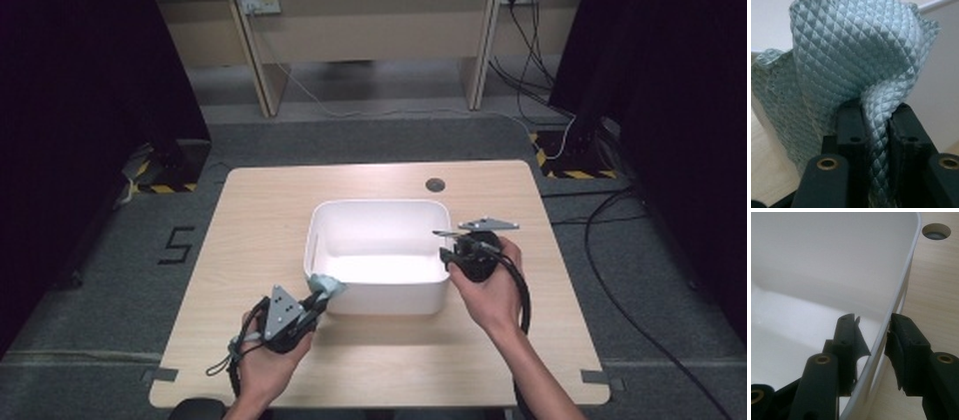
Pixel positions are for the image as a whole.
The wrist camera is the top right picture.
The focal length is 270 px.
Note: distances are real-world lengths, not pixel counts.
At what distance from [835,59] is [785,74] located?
0.02 metres

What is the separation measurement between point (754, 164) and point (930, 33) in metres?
0.20

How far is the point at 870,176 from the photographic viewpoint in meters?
0.09

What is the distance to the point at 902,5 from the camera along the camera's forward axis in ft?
0.30

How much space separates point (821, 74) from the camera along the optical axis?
0.09m

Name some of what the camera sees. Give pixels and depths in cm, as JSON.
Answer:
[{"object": "cloth", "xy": [855, 48], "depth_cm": 8.9}]

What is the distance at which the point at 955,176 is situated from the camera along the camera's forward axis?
0.06 meters

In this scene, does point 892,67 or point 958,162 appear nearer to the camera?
point 958,162

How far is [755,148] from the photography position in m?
0.26

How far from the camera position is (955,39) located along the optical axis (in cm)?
13.8

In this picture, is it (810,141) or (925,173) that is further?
(810,141)

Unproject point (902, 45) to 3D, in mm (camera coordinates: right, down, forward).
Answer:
(16, -20, 91)

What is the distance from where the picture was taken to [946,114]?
191 millimetres

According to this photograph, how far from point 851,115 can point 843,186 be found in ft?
0.11

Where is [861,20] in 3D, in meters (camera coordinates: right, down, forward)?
(0.002, -0.027, 0.086)

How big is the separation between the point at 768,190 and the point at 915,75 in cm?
17.6

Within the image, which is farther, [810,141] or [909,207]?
[810,141]

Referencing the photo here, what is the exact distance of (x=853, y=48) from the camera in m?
0.09
